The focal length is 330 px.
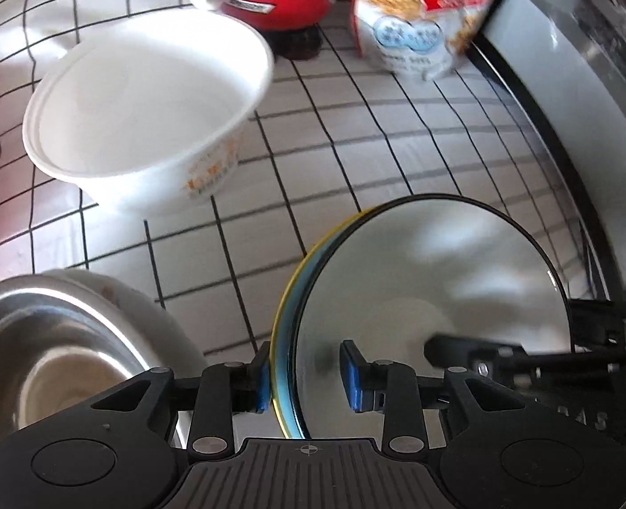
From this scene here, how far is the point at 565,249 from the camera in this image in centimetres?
25.8

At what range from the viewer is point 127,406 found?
0.070 meters

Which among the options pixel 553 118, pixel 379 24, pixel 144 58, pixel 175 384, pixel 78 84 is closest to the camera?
pixel 175 384

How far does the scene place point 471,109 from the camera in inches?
11.21

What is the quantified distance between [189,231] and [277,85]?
0.459 ft

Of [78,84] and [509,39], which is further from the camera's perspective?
[509,39]

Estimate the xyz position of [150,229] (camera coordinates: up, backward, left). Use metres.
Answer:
(0.016, -0.192, 0.102)

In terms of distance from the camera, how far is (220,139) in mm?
132

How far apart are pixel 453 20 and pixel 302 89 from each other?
0.463 ft

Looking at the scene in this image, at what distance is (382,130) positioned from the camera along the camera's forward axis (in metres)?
0.250

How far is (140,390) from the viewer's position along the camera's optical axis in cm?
7.7

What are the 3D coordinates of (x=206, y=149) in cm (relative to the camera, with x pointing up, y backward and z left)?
(4.4, -13.1, 4.4)

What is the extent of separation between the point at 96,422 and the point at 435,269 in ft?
0.516

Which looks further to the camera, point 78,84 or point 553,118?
point 553,118

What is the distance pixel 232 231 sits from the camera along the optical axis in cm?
20.2

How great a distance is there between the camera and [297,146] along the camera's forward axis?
22.9cm

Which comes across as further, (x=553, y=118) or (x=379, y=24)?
(x=553, y=118)

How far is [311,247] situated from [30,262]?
19.6cm

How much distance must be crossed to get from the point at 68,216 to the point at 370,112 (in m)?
0.243

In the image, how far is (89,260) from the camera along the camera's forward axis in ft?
0.582

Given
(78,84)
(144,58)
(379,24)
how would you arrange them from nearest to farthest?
(78,84)
(144,58)
(379,24)

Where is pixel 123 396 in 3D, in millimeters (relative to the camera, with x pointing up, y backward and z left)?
(-37, -72, 50)

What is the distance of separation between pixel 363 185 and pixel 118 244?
16.9 centimetres
